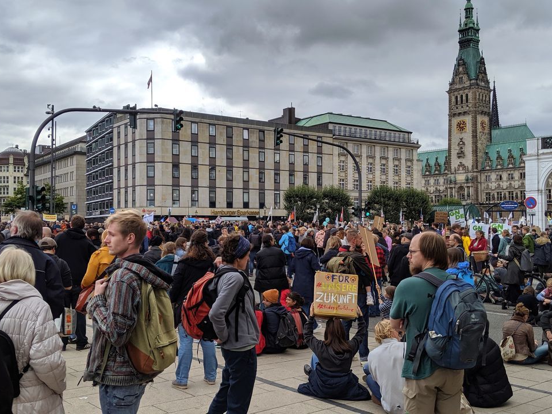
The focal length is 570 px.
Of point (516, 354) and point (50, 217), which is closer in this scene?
point (516, 354)

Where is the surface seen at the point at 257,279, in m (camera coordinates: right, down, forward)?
(-0.35, 1.42, 11.04)

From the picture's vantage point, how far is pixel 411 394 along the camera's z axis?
4449 millimetres

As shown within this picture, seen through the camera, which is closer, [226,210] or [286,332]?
[286,332]

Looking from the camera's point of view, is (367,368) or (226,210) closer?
(367,368)

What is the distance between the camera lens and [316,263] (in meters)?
11.0

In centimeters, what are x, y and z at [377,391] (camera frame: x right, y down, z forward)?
(119, 216, 668)

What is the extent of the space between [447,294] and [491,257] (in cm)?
1639

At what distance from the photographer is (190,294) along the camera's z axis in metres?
5.65

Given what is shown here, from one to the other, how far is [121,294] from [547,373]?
7152 millimetres

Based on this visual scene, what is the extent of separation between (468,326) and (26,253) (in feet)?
10.7

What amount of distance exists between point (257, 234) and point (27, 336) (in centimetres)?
1765

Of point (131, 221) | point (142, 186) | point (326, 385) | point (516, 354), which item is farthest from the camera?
point (142, 186)

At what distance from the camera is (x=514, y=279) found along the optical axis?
1423 cm

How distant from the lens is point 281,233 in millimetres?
22408

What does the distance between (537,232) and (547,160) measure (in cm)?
1764

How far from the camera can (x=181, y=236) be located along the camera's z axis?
1116 centimetres

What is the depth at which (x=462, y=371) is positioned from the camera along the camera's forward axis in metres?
4.49

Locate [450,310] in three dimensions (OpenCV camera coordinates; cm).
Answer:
(129, 77, 422)

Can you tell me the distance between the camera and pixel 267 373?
821 centimetres

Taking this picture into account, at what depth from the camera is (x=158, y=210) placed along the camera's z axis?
236 feet

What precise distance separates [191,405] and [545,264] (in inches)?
530

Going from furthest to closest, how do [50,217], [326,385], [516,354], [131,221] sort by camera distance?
[50,217] → [516,354] → [326,385] → [131,221]
